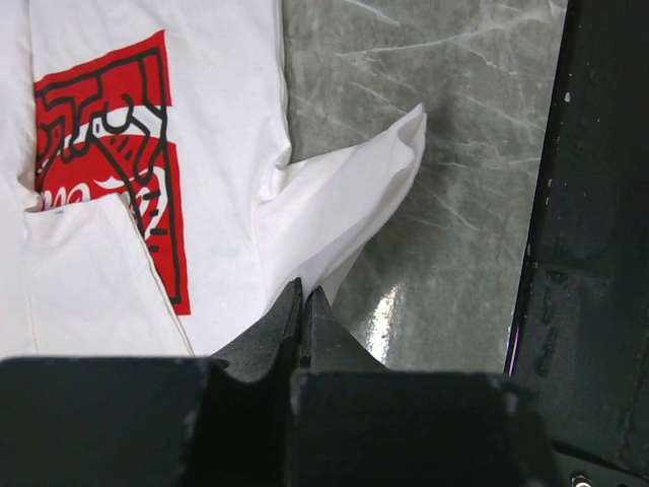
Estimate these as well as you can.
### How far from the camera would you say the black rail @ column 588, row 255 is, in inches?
9.3 inches

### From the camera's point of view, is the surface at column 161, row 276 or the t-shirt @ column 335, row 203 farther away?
The surface at column 161, row 276

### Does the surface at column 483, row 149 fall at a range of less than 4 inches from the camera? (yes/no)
No

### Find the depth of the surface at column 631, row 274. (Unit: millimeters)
227 millimeters

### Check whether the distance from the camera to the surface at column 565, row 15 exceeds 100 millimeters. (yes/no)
Yes

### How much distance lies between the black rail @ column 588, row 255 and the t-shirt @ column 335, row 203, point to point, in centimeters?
15.8 centimeters

